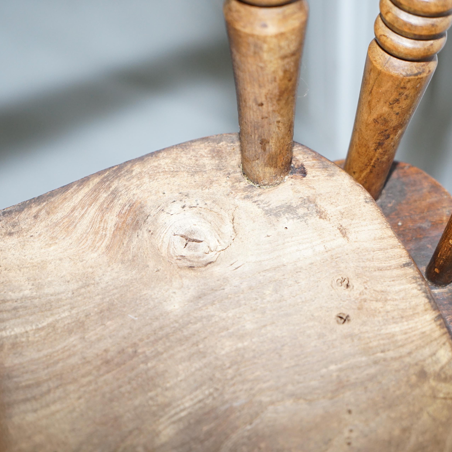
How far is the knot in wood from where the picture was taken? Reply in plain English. It's 0.394 m away.
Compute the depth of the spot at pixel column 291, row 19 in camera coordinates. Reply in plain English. I'd say 0.334 m.
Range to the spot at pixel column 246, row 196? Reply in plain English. Roughly 0.407 m from the viewpoint.
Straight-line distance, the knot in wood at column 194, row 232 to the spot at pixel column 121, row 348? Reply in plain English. Somewhere around 0.080 m.
